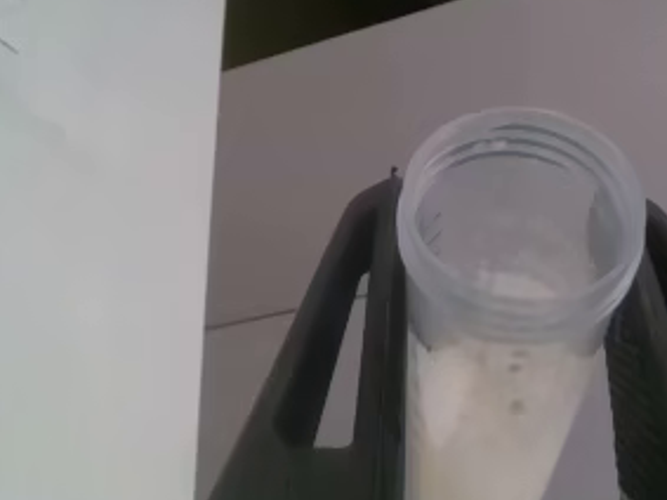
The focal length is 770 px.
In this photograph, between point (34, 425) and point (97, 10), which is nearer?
point (34, 425)

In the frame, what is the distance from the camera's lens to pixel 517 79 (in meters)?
1.094

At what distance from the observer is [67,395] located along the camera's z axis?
1.006ft

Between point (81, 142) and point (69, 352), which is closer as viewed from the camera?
point (69, 352)

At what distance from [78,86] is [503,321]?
0.301m

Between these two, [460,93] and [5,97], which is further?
[460,93]

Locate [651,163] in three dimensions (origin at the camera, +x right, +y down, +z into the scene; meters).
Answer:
(0.452, -0.122, 1.035)

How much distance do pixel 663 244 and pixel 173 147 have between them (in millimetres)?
341

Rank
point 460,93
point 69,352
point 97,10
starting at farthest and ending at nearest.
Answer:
point 460,93, point 97,10, point 69,352

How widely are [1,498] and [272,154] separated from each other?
0.986 metres

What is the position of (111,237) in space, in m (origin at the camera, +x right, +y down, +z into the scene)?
(-0.095, -0.006, 0.352)

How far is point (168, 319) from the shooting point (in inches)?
14.71

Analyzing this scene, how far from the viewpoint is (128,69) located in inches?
15.43

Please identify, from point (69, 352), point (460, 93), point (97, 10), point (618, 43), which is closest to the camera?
point (69, 352)

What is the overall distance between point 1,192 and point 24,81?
52 millimetres

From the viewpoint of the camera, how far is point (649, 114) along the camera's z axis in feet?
3.390

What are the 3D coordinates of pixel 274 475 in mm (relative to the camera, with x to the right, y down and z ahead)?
(-5, 22, 77)

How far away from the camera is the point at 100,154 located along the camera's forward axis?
0.359 m

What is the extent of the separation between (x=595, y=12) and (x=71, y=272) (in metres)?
0.939

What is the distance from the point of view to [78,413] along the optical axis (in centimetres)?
30.9

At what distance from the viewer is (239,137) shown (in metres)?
1.247

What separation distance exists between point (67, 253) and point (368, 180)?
0.872 m

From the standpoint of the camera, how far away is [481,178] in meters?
0.116
